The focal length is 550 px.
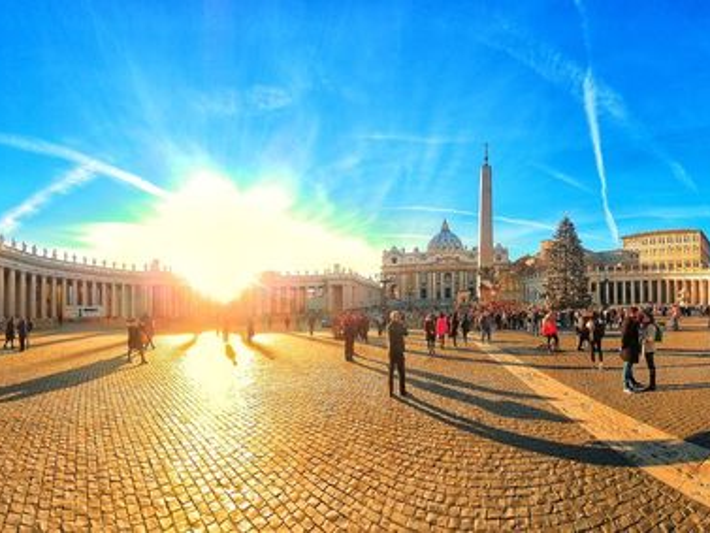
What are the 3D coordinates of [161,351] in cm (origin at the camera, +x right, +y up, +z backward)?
(-759, -344, -2355)

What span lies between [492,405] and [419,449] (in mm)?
2899

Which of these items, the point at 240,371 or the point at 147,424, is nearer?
the point at 147,424

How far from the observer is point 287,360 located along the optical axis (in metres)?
17.7

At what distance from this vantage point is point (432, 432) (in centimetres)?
703

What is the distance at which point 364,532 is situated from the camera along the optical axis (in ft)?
13.9

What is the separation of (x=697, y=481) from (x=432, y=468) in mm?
2559

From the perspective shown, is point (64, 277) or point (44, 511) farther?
point (64, 277)

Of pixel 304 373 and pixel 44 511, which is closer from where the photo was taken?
pixel 44 511

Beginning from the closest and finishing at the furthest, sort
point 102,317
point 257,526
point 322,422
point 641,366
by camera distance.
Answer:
point 257,526
point 322,422
point 641,366
point 102,317

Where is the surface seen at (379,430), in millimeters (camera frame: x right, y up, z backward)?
(370, -2182, -7278)

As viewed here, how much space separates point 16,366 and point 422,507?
16747 mm

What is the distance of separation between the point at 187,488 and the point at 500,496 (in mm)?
2947

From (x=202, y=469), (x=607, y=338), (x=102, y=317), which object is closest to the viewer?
(x=202, y=469)

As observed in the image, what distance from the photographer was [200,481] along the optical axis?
5.67 meters

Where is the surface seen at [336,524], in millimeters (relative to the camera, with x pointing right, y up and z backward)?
(-118, -2051, -4401)

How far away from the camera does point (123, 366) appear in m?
17.1

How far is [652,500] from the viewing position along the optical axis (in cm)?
436

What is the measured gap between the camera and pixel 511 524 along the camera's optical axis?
414 centimetres

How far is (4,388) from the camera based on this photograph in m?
12.6

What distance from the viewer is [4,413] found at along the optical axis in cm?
969

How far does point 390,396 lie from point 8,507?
585 cm

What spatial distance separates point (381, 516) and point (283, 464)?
184 cm
